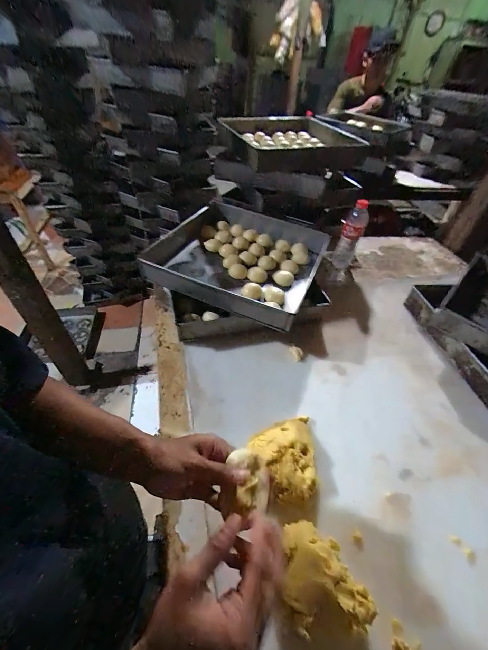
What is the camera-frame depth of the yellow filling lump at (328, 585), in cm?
38.8
